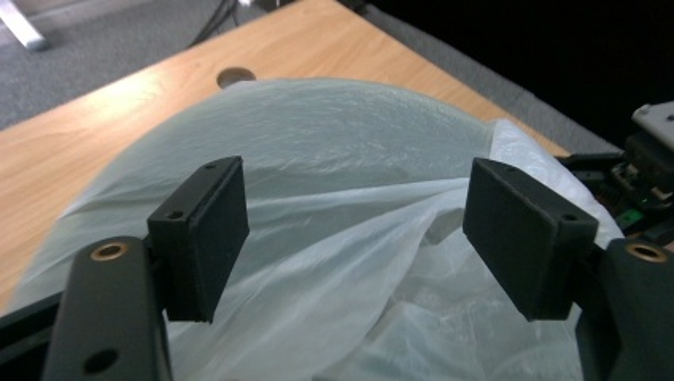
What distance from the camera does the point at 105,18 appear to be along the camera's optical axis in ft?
4.533

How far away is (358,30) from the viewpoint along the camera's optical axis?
0.533 meters

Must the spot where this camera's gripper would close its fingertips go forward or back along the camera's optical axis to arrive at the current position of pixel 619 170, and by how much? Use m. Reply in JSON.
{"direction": "forward", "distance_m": 0.163}

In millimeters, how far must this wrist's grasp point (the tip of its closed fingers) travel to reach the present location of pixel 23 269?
325

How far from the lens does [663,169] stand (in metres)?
0.224

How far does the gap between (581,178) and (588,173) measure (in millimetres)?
10

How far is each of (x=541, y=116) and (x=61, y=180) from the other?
1.534 metres

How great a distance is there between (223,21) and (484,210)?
1.622 meters

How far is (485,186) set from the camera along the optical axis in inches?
3.92

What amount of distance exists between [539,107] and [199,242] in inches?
63.81

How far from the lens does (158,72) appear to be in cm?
42.5

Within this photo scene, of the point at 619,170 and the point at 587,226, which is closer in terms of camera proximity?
the point at 587,226

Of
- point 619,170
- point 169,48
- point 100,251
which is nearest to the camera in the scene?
point 100,251

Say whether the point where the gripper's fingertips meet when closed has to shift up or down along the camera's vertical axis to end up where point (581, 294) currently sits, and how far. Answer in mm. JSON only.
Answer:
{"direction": "down", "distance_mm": 27}

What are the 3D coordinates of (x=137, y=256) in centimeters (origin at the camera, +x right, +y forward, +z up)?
(-4.0, 6.8, -1.3)

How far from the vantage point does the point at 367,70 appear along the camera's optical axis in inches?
19.09

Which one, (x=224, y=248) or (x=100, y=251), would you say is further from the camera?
(x=224, y=248)

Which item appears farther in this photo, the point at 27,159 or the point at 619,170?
the point at 27,159

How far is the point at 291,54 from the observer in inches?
18.92

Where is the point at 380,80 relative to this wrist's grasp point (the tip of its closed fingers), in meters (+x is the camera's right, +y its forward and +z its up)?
(0.056, 0.371, 0.149)

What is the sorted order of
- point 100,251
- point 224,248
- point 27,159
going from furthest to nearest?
1. point 27,159
2. point 224,248
3. point 100,251

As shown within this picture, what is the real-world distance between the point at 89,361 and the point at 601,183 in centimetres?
34.3

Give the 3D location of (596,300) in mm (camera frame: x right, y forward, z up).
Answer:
(51, 68, -22)

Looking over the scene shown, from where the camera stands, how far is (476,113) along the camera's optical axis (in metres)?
0.472

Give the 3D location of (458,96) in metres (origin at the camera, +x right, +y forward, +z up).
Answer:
(0.171, 0.484, 0.133)

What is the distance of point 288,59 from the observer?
0.474 m

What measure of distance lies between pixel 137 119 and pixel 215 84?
3.92 inches
